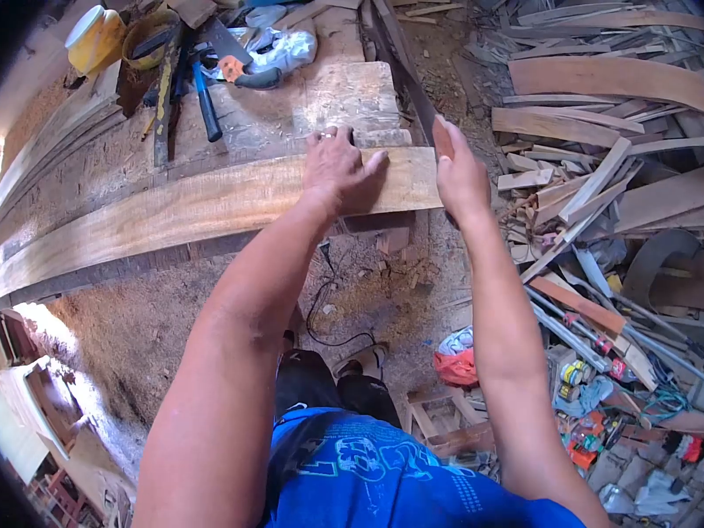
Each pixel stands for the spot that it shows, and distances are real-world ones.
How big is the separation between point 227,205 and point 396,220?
0.959 feet

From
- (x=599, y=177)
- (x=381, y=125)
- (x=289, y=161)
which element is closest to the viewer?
(x=289, y=161)

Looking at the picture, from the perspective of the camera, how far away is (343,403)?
0.621m

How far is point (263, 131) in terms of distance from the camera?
0.432 meters

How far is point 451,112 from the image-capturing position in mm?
1161

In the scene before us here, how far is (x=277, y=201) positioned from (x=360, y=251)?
0.797 meters

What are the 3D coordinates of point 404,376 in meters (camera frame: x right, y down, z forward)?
(0.266, 0.587, 1.305)

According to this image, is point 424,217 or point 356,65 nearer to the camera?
point 356,65

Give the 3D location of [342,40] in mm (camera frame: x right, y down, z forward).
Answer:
(-32, -468, 423)

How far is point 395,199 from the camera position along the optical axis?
444mm

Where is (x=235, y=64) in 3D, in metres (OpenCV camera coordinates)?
(-0.229, -0.373, 0.372)

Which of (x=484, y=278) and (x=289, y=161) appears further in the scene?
(x=289, y=161)

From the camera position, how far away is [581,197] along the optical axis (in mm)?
936

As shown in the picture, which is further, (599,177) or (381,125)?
(599,177)

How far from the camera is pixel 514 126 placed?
3.512 feet

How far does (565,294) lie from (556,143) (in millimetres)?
809

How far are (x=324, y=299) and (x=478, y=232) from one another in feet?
3.256

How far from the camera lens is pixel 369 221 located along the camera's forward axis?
466 mm

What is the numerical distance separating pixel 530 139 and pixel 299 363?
5.039 feet

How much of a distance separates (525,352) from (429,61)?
1493 mm

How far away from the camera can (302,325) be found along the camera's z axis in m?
1.251

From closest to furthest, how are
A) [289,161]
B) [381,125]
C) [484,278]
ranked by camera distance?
[484,278] → [289,161] → [381,125]

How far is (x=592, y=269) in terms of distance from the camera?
1050 millimetres
